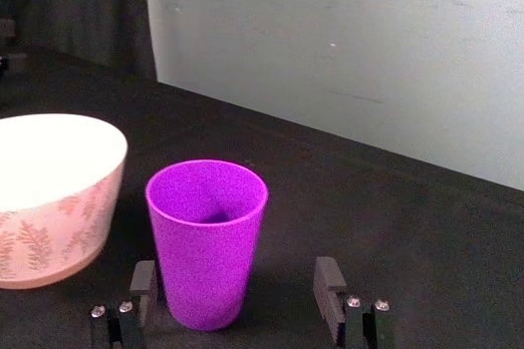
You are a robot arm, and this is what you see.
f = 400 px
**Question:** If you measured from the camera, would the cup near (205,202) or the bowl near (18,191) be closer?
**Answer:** the cup

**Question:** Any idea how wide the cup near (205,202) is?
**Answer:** approximately 5.4 centimetres

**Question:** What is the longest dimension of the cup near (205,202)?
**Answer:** approximately 9.8 centimetres

